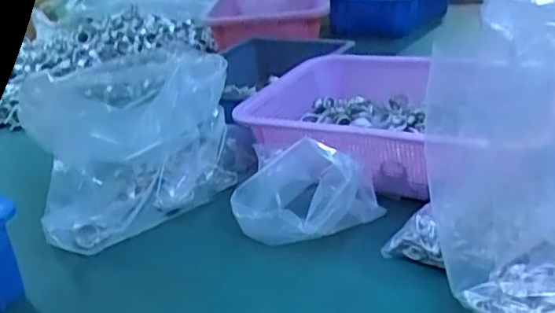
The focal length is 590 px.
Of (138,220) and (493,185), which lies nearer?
(493,185)

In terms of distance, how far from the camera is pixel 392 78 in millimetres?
730

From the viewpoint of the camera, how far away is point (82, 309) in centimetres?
47.8

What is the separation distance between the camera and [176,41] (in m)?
1.183

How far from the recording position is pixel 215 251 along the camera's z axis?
1.724 ft

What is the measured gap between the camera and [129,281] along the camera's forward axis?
507 mm

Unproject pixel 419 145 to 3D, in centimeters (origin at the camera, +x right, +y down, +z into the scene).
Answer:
(12.0, -1.0, 50.2)

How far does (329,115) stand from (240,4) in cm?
68.6

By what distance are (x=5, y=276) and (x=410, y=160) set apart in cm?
35.2

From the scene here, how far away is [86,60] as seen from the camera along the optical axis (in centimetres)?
96.8

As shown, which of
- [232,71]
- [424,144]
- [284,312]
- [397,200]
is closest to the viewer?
[284,312]

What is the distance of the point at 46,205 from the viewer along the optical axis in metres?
0.620

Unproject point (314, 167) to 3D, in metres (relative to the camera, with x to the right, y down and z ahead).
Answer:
(0.033, 0.010, 0.539)

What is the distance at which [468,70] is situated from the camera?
684 millimetres

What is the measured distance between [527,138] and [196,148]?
1.720 feet

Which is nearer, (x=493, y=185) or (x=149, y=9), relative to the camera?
(x=493, y=185)

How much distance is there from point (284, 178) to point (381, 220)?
101 mm

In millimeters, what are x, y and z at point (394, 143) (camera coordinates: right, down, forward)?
(102, -11, 517)

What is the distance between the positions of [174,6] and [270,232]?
934 millimetres

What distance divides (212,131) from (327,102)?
16.5 cm

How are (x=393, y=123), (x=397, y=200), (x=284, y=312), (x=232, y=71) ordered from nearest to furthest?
(x=284, y=312) → (x=397, y=200) → (x=393, y=123) → (x=232, y=71)

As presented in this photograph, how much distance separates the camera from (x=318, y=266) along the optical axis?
0.494m
